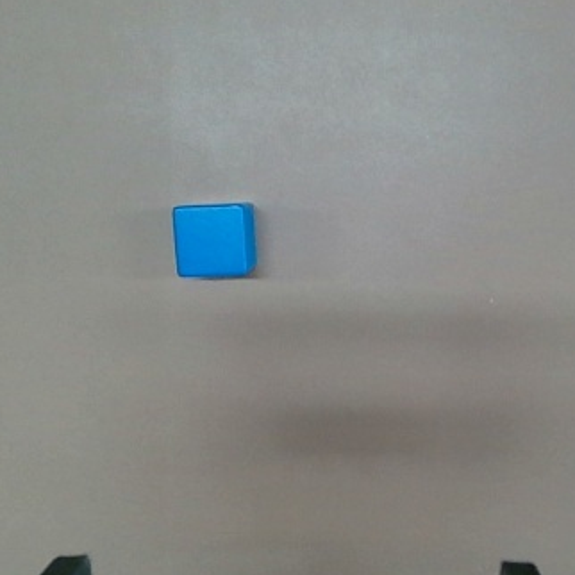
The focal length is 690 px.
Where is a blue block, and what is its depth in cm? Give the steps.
Location: (213, 233)
Edge pixels: (176, 243), (254, 239)
Size in the image = √((254 - 176)² + (243 - 239)²) = 78 px
Actual size ≈ 5.5 cm
Depth = focal length · actual size / size in the image = 690 · 5.5 / 78 = 48.7 cm
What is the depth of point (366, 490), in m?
0.57
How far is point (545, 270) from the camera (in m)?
0.53
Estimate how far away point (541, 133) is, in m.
0.51
